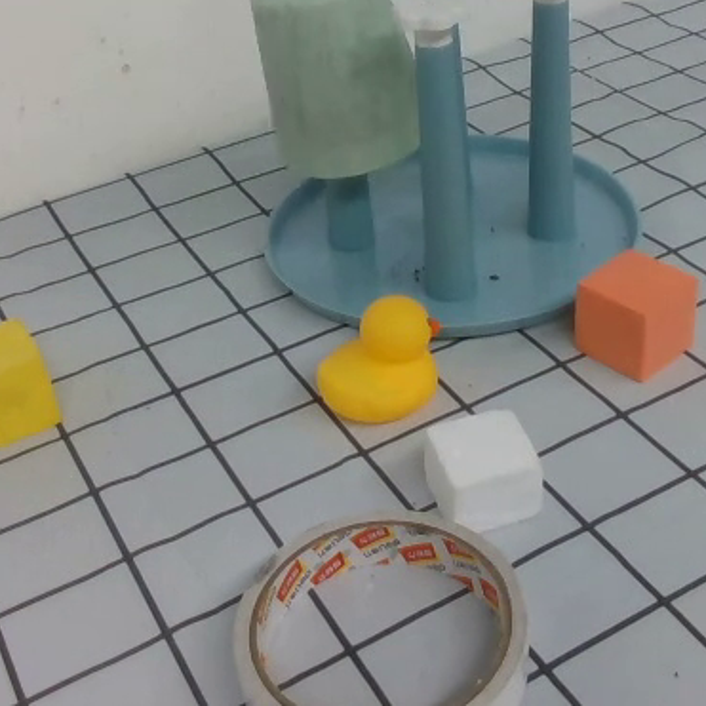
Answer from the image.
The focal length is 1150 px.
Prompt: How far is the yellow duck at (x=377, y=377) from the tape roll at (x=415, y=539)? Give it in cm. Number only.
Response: 8.5

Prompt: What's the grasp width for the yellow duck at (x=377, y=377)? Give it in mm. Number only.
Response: 54

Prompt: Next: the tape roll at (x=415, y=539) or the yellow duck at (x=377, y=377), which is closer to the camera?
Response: tape roll

